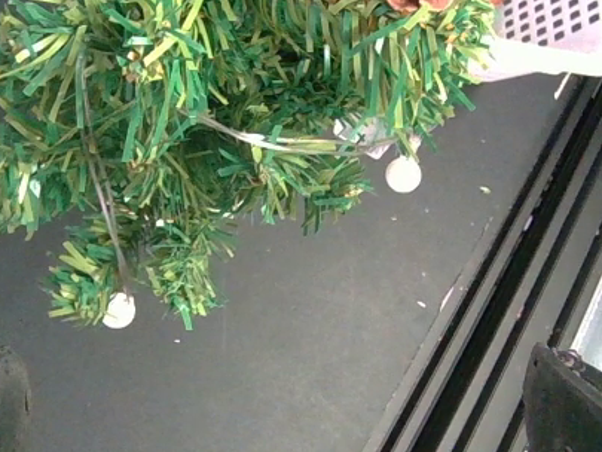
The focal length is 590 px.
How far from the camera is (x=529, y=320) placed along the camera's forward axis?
1.453ft

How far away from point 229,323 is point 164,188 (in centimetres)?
21.6

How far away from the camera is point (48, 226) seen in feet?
1.14

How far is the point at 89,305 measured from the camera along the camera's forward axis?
20.5 cm

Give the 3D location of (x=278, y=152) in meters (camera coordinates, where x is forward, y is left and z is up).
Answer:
(0.171, 0.007, 0.022)

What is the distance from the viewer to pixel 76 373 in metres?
0.34

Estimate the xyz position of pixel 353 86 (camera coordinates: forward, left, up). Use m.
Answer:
(0.177, -0.016, 0.042)

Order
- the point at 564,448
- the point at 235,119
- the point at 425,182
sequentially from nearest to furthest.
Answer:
the point at 564,448 < the point at 235,119 < the point at 425,182

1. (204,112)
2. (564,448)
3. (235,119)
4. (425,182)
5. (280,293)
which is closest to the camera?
(564,448)

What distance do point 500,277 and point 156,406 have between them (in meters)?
0.27

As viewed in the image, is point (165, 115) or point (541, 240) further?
point (541, 240)

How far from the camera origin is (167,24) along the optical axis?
12.9cm

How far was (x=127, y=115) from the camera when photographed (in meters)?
0.15

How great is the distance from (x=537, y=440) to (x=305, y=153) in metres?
0.10

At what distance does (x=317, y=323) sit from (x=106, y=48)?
277 millimetres

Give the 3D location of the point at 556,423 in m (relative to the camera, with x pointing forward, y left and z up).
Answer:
(0.088, -0.037, -0.028)

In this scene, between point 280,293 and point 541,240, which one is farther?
point 541,240

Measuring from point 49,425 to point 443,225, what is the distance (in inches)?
11.43

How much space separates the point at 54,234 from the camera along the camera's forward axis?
34.8 cm

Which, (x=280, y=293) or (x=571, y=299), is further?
(x=571, y=299)

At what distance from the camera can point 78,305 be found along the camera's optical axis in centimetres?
20.4

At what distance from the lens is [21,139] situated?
0.17 meters

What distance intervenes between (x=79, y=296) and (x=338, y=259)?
226mm
